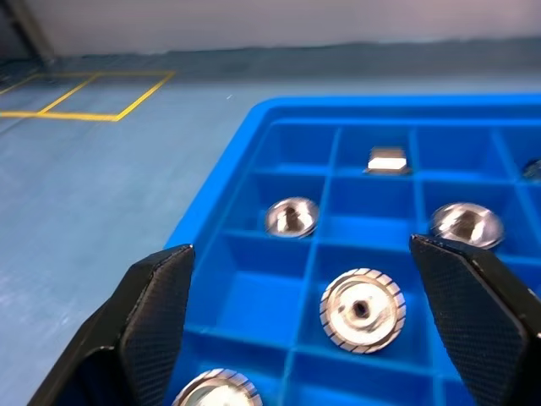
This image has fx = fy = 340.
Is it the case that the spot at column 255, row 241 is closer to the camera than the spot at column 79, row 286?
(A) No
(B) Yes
(B) Yes
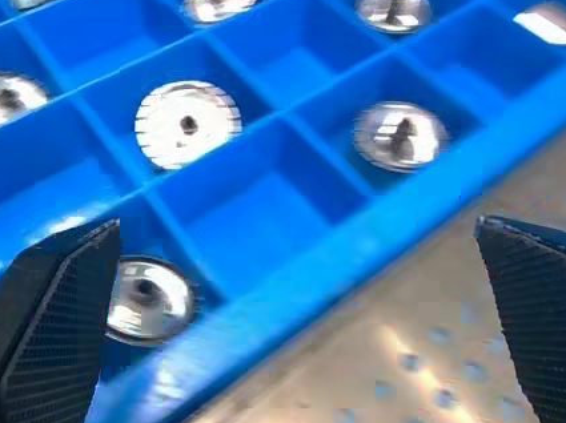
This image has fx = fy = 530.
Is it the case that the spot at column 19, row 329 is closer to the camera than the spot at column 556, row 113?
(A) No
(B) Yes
(B) Yes
